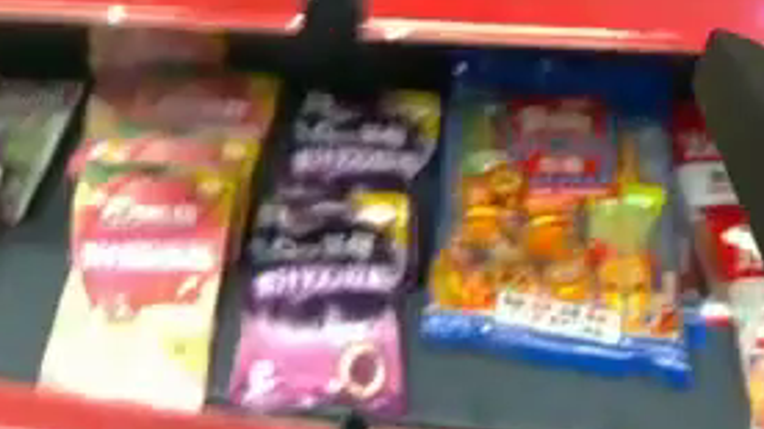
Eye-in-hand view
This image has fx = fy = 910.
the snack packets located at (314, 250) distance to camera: 626 mm
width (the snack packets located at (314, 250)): 113 mm
